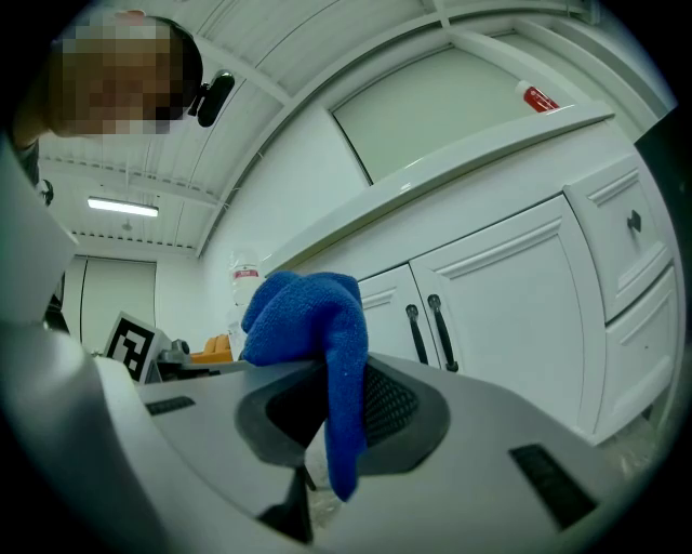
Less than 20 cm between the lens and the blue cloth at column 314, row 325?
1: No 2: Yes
2: Yes
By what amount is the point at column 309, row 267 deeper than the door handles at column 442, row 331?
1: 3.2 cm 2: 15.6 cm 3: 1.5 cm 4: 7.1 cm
2: 15.6 cm
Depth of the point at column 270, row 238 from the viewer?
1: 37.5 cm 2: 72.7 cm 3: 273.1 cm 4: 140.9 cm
4: 140.9 cm
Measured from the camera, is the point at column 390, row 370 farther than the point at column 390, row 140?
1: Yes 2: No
2: No
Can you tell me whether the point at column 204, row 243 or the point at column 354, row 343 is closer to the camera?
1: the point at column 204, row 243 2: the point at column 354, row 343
2: the point at column 354, row 343
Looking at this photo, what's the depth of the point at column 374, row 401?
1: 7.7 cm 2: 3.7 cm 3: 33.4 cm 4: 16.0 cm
1: 7.7 cm
